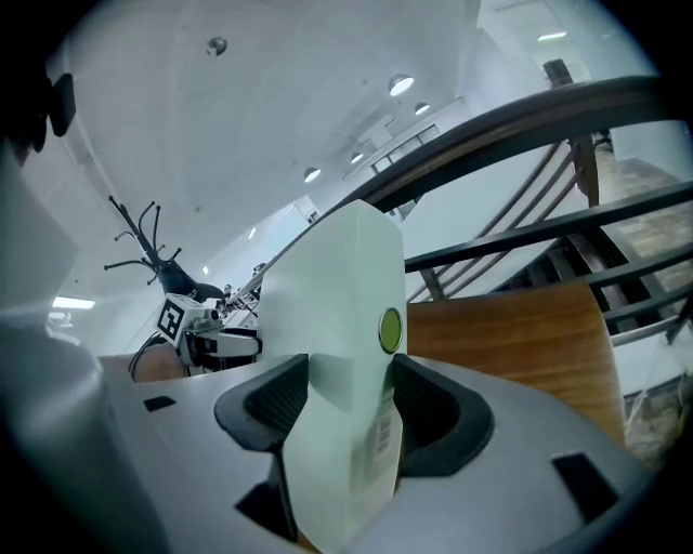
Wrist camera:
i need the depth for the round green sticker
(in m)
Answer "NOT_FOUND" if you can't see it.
About 0.10 m
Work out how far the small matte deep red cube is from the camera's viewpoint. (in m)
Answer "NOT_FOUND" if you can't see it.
NOT_FOUND
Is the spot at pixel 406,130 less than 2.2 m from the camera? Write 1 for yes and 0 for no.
0
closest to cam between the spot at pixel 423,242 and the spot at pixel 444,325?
The spot at pixel 444,325
